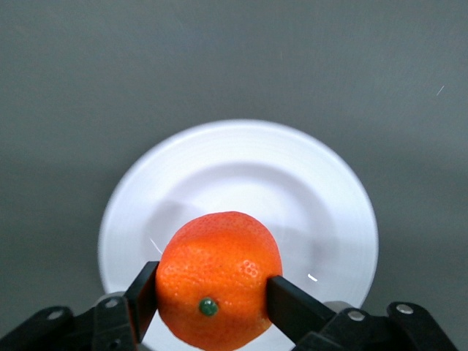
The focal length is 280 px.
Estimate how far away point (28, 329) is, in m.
0.097
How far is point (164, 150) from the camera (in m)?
0.223
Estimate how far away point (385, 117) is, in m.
0.249
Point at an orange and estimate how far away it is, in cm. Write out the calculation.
Position in the image: (218, 261)
Edges: (158, 267), (266, 290)
Apparent size = sqrt((266 - 158)^2 + (290 - 267)^2) = 110 px
Actual size: about 5.3 cm
Distance from the camera = focal length * actual size / apparent size = 280 * 5.3 / 110 = 13.5 cm
